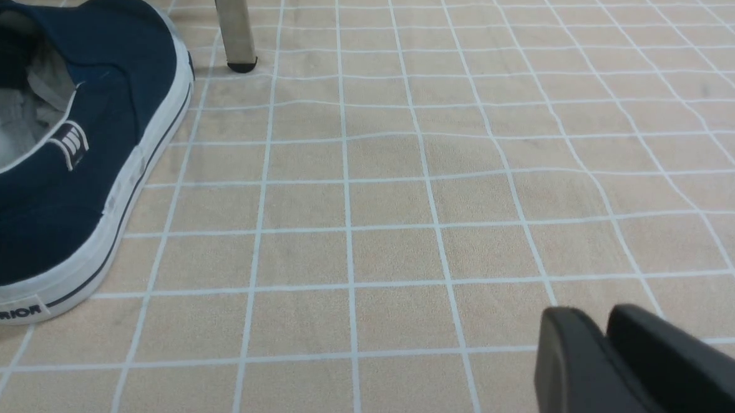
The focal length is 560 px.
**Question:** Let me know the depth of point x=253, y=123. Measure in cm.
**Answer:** ~39.4 cm

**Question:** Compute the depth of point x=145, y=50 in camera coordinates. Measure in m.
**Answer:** ~0.350 m

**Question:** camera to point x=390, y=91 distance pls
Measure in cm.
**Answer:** ~42.7 cm

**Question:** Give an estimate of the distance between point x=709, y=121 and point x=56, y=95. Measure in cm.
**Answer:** ~42.4 cm

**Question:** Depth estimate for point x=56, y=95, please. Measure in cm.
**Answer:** ~32.6 cm

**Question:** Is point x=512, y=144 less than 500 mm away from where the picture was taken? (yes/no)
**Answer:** yes

